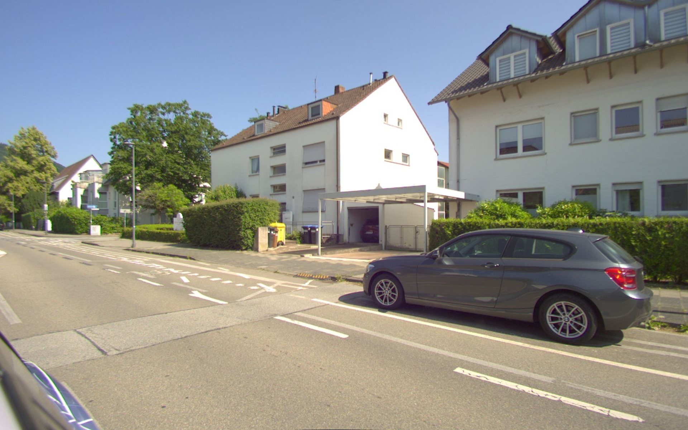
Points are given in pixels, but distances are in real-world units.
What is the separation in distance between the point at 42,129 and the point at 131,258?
81.7 metres

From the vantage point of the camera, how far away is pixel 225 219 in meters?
18.0

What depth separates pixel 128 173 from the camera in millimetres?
45106

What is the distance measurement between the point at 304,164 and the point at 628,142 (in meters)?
16.7

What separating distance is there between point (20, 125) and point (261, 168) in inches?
2801

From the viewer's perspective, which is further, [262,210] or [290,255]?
[262,210]

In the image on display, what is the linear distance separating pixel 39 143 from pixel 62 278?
278 feet

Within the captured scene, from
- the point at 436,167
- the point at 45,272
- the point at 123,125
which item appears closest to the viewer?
the point at 45,272

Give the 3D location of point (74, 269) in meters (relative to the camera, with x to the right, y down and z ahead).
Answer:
(-6.90, 1.42, 9.33)

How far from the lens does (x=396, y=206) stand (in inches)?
819

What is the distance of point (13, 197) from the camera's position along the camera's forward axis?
66729 millimetres

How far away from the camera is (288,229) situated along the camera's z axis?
73.1 ft

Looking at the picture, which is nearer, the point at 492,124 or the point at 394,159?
the point at 492,124

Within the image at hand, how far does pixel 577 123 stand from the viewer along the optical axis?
13.7 meters

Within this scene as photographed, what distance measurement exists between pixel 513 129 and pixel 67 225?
153 feet

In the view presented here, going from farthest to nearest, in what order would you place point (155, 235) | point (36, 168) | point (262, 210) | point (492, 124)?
point (36, 168)
point (155, 235)
point (262, 210)
point (492, 124)

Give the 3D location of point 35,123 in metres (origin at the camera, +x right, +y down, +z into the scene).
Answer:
(-60.21, -17.35, 70.96)

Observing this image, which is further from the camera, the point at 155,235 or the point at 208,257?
the point at 155,235

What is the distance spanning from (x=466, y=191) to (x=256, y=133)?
17.8 metres

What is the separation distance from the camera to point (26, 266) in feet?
32.9

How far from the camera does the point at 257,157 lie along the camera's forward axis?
28.0 m

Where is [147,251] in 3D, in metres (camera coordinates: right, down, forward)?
(-8.28, 1.58, 15.50)

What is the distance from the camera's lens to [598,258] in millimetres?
4337
